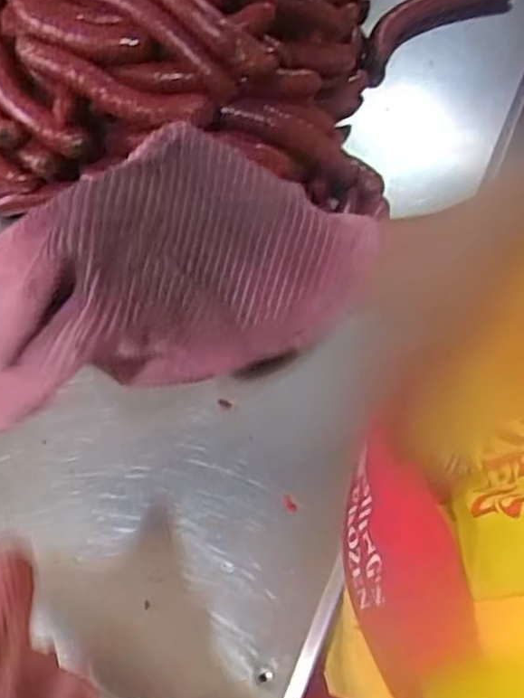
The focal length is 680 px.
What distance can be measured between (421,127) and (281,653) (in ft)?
2.65

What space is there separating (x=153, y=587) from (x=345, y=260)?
422mm

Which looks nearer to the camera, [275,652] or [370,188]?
[275,652]

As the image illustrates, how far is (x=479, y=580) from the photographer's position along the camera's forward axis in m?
0.33

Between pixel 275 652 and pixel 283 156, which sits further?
pixel 283 156

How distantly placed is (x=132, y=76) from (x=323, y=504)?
0.54 m

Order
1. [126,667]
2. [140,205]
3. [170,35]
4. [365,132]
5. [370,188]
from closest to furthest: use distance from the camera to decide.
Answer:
1. [140,205]
2. [126,667]
3. [170,35]
4. [370,188]
5. [365,132]

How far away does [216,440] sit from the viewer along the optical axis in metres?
0.79

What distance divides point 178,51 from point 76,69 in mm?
127

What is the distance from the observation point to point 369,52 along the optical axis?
102.3 centimetres

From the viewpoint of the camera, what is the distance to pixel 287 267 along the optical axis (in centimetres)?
49.1

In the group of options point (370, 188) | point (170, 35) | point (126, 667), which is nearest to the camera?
point (126, 667)

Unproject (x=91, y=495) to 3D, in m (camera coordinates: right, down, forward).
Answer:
(-0.193, 0.166, 0.762)

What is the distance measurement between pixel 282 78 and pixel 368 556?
1.926 ft

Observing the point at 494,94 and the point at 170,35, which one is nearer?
the point at 170,35

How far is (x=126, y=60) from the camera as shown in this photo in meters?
0.80

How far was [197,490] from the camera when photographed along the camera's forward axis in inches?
30.02

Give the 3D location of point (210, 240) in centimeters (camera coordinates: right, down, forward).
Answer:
(-3.6, -7.6, 47.8)

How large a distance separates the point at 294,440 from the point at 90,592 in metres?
0.28

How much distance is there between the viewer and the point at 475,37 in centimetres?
110.3

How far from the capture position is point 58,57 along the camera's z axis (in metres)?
0.82

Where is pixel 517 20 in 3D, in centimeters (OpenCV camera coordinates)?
(40.7, -52.6, 112.5)

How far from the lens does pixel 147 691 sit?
67.1 cm
